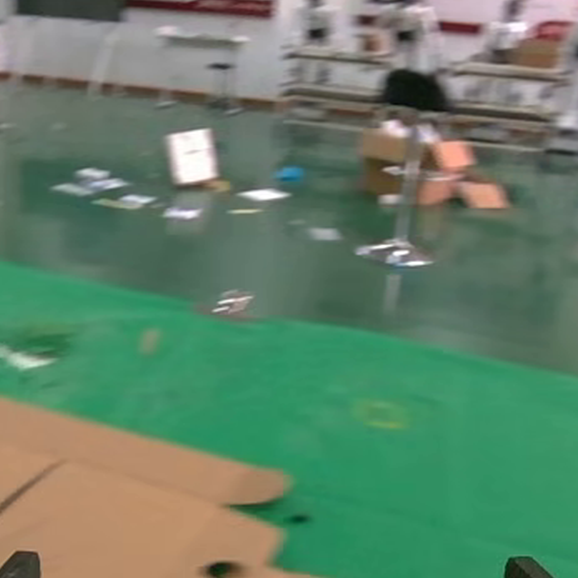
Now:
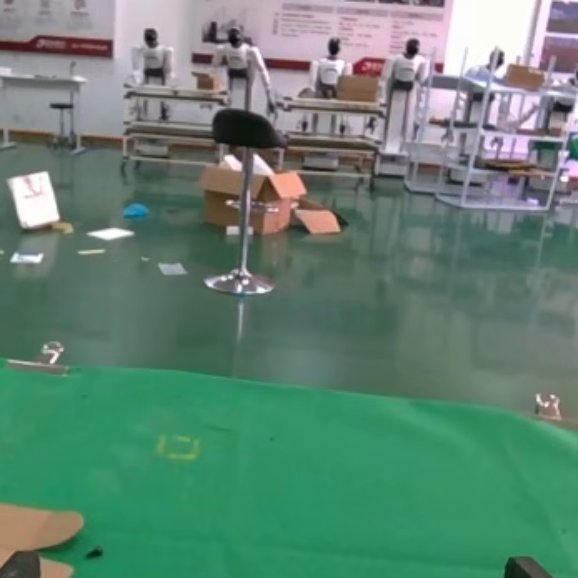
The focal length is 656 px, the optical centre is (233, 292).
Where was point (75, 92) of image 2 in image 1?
[234, 52]
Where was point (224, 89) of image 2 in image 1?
[388, 51]
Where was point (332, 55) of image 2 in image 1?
[509, 17]
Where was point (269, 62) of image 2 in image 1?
[437, 24]
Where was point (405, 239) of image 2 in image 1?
[576, 220]
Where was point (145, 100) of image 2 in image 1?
[306, 62]
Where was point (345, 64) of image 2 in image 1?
[523, 27]
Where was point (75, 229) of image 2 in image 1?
[231, 187]
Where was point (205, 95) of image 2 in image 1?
[368, 58]
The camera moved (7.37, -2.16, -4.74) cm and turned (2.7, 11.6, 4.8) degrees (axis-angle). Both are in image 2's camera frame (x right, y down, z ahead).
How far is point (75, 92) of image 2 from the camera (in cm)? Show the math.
Same point in image 1: (234, 52)
Lens distortion: small
Corrected for the turn = (234, 52) rotated by (-2.7, -11.6, -4.8) degrees = (81, 88)
Disparity in x = 81 - 75 = 6 px, too small to triangulate
Estimated depth ≈ 531.4 cm
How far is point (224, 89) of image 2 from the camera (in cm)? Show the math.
Same point in image 1: (388, 51)
Lens distortion: small
Corrected for the turn = (388, 51) rotated by (-2.7, -11.6, -4.8) degrees = (233, 85)
Disparity in x = 233 - 224 = 9 px, too small to triangulate
Estimated depth ≈ 505.9 cm
